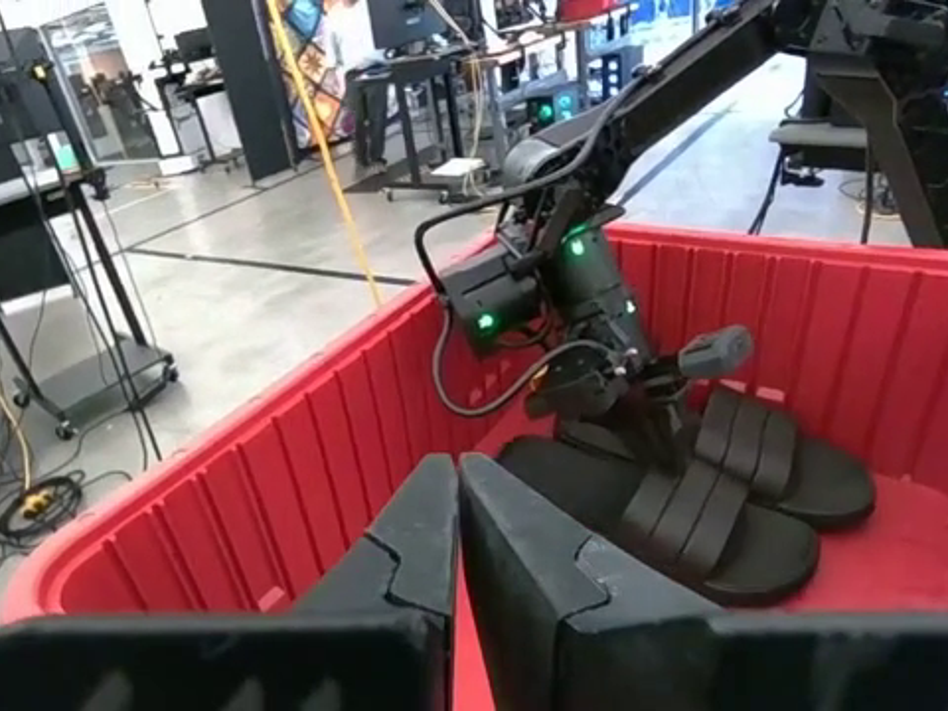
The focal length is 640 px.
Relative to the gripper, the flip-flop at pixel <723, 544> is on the right.
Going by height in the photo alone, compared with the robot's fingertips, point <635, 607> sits lower.
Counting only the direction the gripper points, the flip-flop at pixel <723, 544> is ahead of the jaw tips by 0.29 m.
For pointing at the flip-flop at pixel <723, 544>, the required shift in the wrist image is down.
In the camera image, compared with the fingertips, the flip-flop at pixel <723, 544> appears lower.
